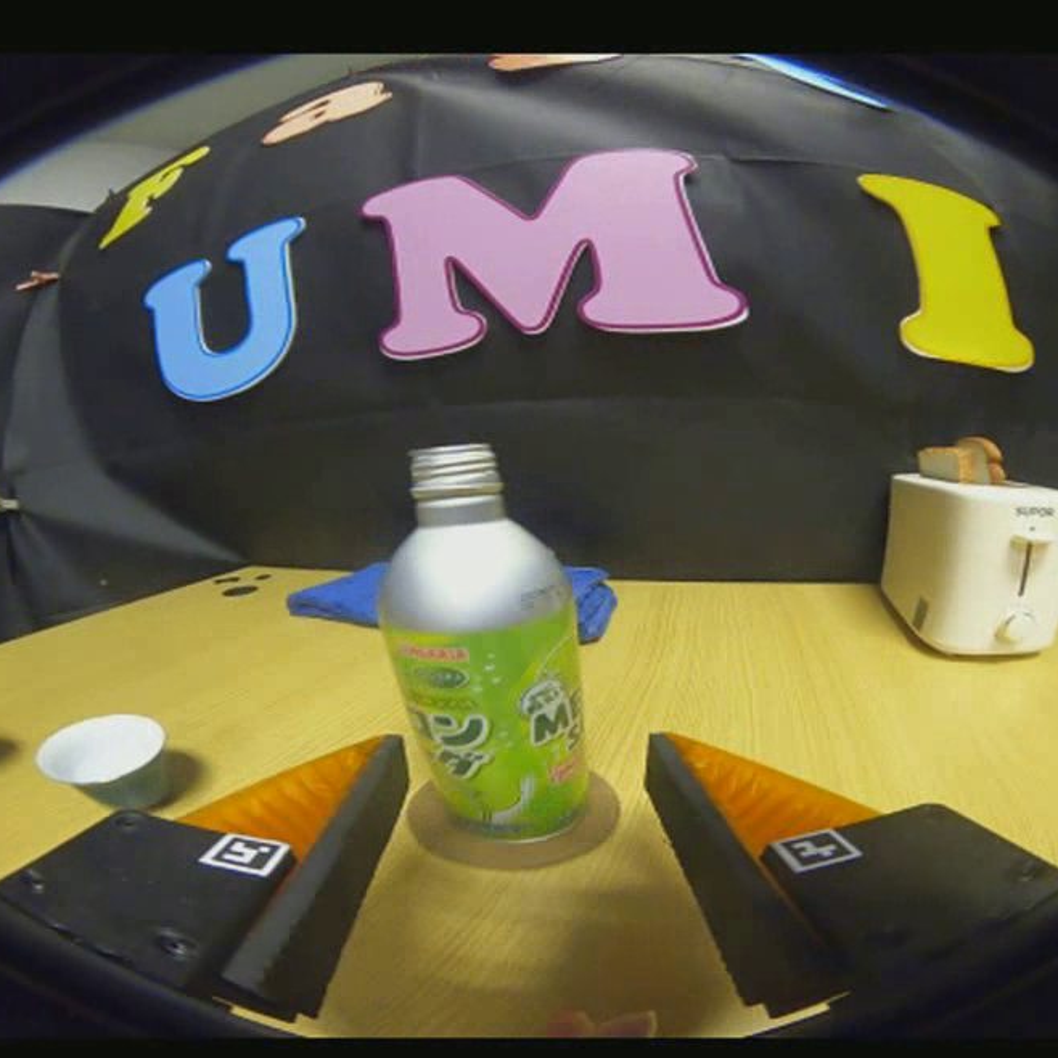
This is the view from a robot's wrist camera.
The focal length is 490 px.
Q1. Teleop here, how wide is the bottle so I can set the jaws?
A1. Close to 61 mm.

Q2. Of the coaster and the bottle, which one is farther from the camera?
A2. The farther one is the coaster.

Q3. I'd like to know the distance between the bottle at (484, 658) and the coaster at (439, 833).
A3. Just about 113 mm.

